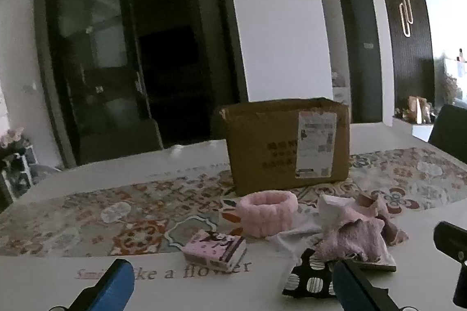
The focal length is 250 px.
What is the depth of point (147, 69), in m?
1.61
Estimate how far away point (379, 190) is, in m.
0.42
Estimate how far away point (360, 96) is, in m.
3.19
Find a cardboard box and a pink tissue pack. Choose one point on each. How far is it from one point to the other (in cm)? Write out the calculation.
Cardboard box: at (284, 144), depth: about 43.6 cm
Pink tissue pack: at (209, 249), depth: about 31.4 cm
Offset across the image: about 19.9 cm
Depth offset = 43.6 - 31.4 = 12.2 cm
Straight-line distance = sqrt(offset across the image^2 + depth offset^2) = sqrt(19.9^2 + 12.2^2) = 23.3 cm
